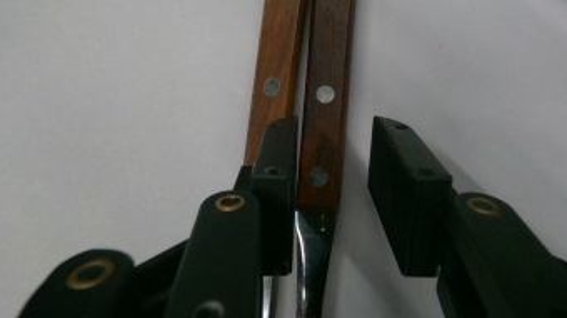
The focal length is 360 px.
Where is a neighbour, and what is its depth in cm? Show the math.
Pixel: (279, 44)
Edge pixels: (259, 49), (299, 54)
Apparent size = √((299 − 259)² + (54 − 49)²) = 40 px
Real size ≈ 1.4 cm
Depth = focal length × real size ÷ apparent size = 360 × 1.4 ÷ 40 = 12.6 cm
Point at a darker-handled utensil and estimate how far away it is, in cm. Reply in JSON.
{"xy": [327, 67], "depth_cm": 11.9}
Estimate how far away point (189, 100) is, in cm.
13.2
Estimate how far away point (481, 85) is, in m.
0.121
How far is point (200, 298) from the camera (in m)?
0.047
